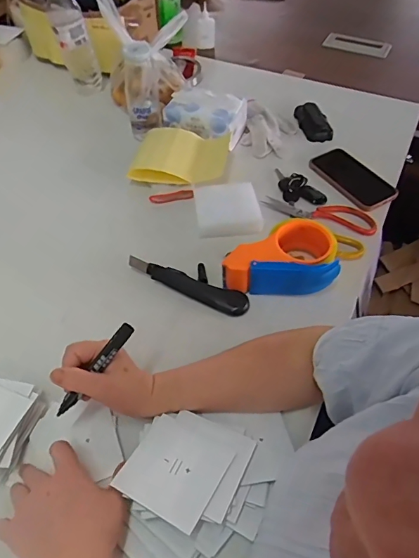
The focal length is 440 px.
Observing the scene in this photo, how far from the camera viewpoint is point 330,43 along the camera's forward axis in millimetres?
1154

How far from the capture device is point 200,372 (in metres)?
0.490

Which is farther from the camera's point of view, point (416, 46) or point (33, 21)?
point (416, 46)

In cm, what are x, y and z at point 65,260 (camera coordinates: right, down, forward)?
(-21.8, -2.8, 66.6)

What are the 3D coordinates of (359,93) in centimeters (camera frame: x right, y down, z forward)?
(32.8, -40.5, 96.0)

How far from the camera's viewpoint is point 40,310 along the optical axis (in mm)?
658

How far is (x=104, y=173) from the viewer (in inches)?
32.09

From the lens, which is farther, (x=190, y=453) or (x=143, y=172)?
(x=143, y=172)

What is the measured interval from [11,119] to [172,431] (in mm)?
712

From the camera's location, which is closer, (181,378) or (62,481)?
(62,481)

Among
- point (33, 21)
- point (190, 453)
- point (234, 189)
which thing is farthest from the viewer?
point (33, 21)

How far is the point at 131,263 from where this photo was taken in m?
0.643

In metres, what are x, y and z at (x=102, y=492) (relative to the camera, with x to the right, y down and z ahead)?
(-0.099, 0.198, 0.408)

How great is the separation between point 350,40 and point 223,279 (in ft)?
2.921

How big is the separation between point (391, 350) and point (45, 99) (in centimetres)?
83.0

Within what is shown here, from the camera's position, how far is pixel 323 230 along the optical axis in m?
0.624

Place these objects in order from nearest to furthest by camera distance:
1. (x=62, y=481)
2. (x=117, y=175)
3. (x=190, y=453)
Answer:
1. (x=62, y=481)
2. (x=190, y=453)
3. (x=117, y=175)

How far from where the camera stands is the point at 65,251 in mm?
668

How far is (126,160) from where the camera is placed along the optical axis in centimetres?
82.2

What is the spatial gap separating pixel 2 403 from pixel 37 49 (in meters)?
0.856

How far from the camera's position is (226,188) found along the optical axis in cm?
71.9

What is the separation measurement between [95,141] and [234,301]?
0.455m

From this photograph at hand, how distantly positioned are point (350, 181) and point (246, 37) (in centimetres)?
66.6
